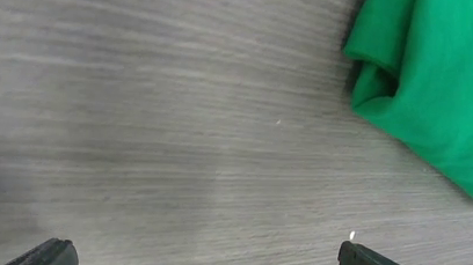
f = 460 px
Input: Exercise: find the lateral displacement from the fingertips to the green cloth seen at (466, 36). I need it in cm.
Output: 14.4 centimeters to the right or so.
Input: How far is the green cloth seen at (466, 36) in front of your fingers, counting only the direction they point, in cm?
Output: Estimated 14.6 centimeters.
